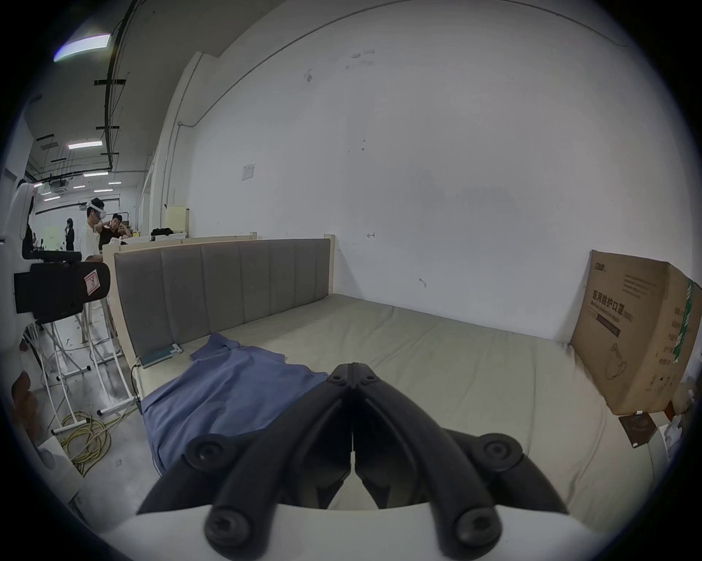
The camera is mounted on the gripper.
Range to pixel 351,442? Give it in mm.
87
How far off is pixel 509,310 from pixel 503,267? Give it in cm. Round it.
22
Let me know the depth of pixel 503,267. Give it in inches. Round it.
33
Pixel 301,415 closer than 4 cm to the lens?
No
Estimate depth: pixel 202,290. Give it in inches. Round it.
25
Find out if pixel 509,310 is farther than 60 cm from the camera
Yes
